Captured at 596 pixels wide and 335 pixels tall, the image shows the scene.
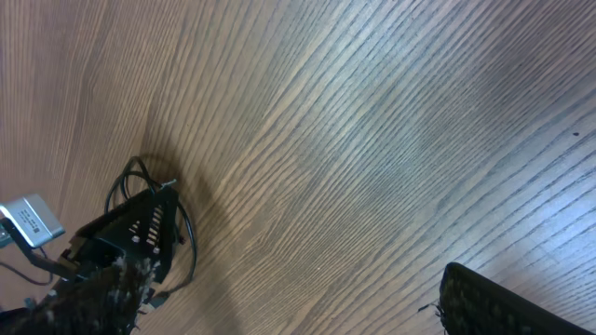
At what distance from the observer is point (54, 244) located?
531 millimetres

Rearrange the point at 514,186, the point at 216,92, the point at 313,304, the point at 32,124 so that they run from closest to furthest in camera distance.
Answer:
the point at 514,186
the point at 216,92
the point at 313,304
the point at 32,124

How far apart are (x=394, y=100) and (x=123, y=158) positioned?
341mm

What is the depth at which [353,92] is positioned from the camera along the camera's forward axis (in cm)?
25.0

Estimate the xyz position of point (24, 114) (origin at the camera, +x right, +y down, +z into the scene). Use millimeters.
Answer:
(-404, -77, 446)

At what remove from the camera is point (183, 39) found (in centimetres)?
29.8

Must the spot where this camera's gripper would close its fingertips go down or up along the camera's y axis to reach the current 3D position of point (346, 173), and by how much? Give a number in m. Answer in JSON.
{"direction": "up", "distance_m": 0.028}

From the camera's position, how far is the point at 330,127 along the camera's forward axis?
26.8 cm

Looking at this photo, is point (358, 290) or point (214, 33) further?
point (358, 290)

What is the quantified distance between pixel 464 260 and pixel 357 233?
0.307 feet

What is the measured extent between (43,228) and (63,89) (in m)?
0.240

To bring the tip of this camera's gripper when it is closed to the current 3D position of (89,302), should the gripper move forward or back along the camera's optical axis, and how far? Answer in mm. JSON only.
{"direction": "back", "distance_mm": 26}

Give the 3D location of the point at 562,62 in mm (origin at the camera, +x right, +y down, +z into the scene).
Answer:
(171, -67, 192)

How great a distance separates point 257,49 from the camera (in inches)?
10.68

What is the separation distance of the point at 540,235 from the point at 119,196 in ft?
1.558

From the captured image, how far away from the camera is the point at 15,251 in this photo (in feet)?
2.026

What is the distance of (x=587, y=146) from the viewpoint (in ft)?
0.660

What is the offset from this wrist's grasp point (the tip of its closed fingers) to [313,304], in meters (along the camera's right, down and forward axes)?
(0.021, 0.124, 0.250)

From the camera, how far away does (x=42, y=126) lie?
0.439 meters

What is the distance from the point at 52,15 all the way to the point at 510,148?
497 mm

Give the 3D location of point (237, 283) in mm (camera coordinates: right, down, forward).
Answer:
(-74, 149, 384)

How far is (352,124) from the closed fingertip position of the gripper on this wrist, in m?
0.186

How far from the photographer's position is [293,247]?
328mm

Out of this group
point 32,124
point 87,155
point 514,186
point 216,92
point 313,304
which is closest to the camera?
point 514,186

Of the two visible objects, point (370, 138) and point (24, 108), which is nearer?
point (370, 138)

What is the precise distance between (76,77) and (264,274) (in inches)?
13.33

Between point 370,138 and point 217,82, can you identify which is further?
point 217,82
